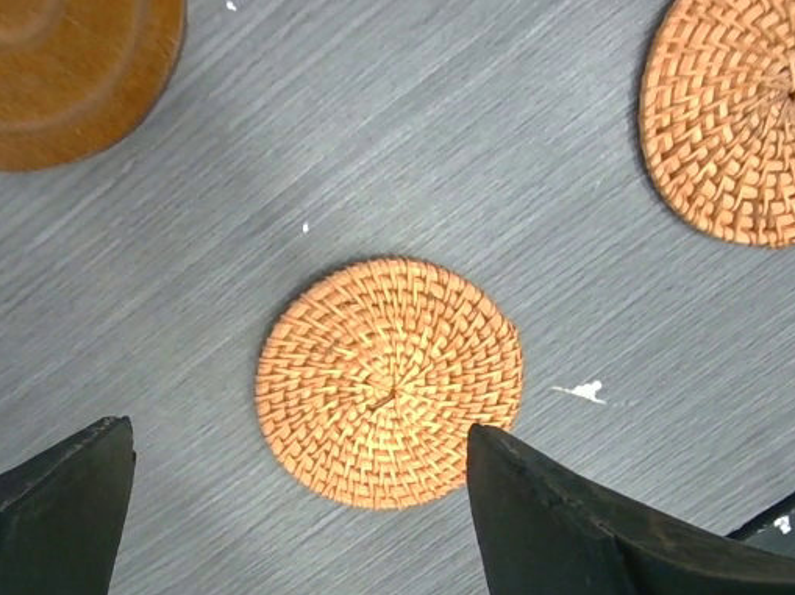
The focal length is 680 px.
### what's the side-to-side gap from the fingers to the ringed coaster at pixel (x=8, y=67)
8.8 cm to the left

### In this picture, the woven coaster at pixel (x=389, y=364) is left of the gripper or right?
Right

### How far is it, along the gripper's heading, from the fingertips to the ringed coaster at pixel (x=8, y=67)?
11.4 cm

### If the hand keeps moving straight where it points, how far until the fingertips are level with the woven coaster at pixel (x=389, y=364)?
7.3 cm

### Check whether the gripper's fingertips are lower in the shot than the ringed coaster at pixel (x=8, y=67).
Yes

